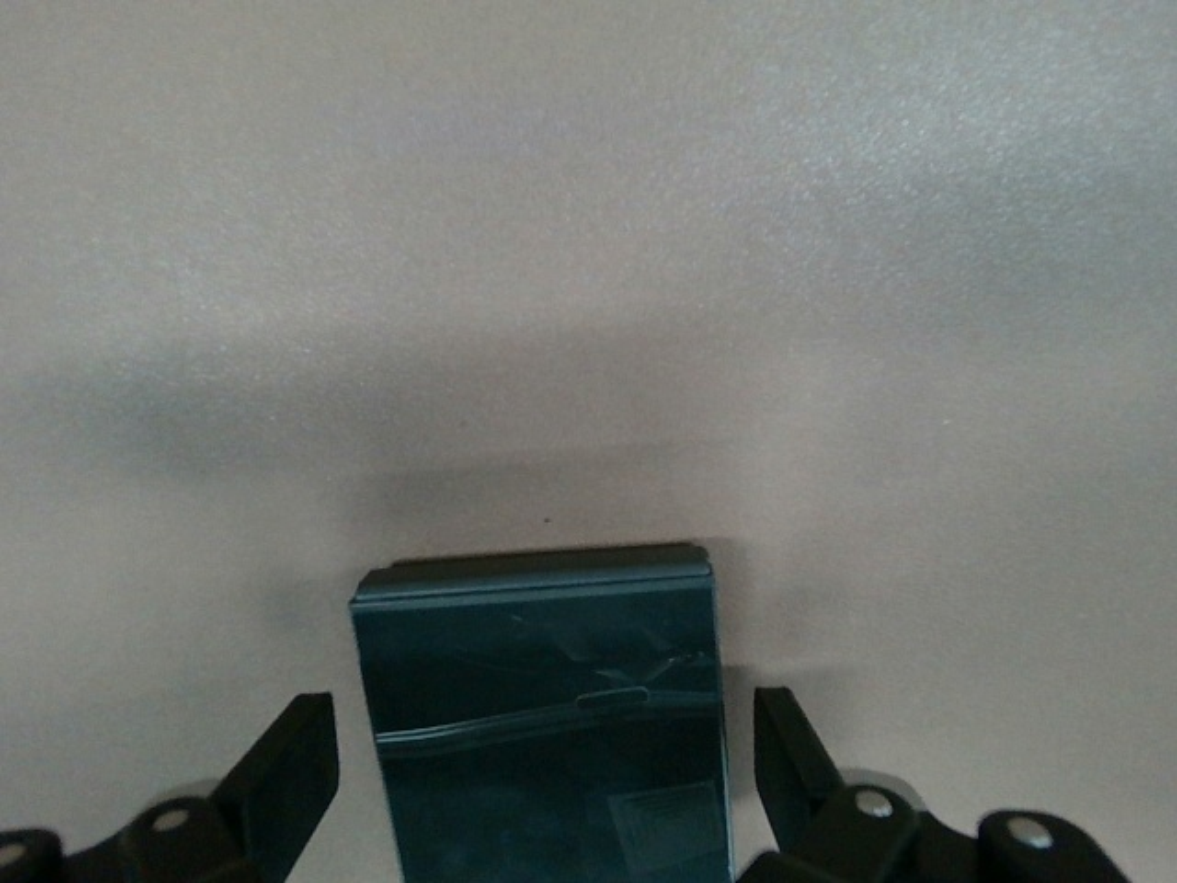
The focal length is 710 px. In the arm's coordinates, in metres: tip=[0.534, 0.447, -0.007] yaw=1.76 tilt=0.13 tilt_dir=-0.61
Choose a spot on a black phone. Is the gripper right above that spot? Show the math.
Black phone: pixel (539, 718)
Where the gripper would land: (546, 703)
Error right in the picture: about 0.002 m
Error up in the picture: about 0.012 m (measured in the arm's xy plane; from this camera angle, the point appears below the landing spot)
Picture right, in the arm's axes = (cos(yaw), sin(yaw)) = (cos(1.76), sin(1.76)) = (-0.188, 0.982)
Picture up, in the arm's axes = (-sin(yaw), cos(yaw)) = (-0.982, -0.188)
Move = error right * picture right + error up * picture up = 0.002 * (-0.188, 0.982) + 0.012 * (-0.982, -0.188) = (-0.012, 0.000) m
New position = tip + move = (0.534, 0.447) + (-0.012, 0.000) = (0.522, 0.447) m
Length of the move = sqrt((-0.012)^2 + 0.000^2) = 0.012 m
Lined up (within 0.02 m)? 0.012 < 0.02, so yes
